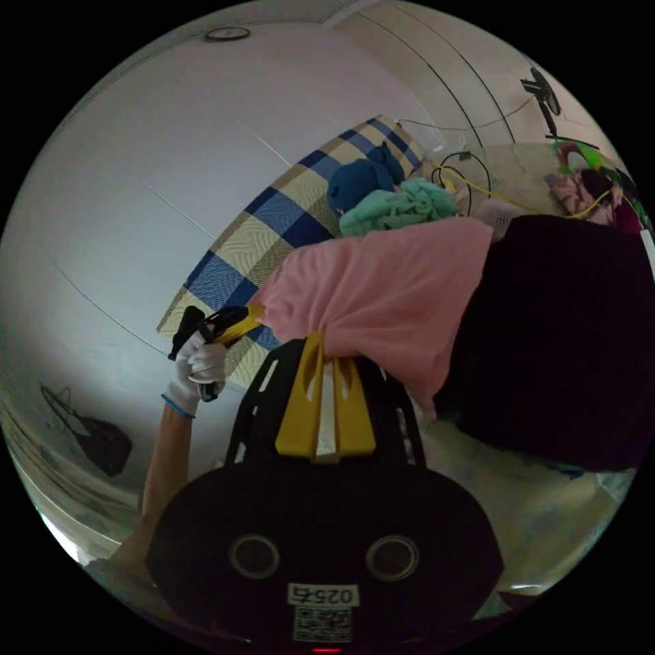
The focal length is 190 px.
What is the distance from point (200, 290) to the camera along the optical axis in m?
0.644

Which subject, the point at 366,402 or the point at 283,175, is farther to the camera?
the point at 283,175

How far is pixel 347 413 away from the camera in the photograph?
0.070 metres

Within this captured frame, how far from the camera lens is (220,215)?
0.605 m

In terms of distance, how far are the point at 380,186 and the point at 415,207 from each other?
16.5 centimetres

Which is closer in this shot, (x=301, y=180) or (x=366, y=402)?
(x=366, y=402)

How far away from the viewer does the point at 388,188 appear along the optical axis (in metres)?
0.604

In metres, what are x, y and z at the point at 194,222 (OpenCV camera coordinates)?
(-0.535, -0.441, 0.573)

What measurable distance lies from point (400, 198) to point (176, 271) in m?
0.914

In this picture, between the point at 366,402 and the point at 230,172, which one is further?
the point at 230,172

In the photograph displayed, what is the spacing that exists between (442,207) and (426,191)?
0.296ft

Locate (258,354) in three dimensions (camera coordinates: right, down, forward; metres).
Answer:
(-0.295, 0.083, 0.761)

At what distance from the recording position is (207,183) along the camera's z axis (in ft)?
1.764

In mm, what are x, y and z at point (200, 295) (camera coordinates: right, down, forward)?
(-506, -153, 648)

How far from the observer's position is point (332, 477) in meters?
0.046

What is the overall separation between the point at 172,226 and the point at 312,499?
922 mm

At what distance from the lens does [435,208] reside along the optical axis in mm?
551

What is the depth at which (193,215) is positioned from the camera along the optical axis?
0.561 metres

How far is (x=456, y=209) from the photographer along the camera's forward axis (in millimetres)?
512

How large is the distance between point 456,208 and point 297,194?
620mm

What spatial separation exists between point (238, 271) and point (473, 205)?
35.53 inches
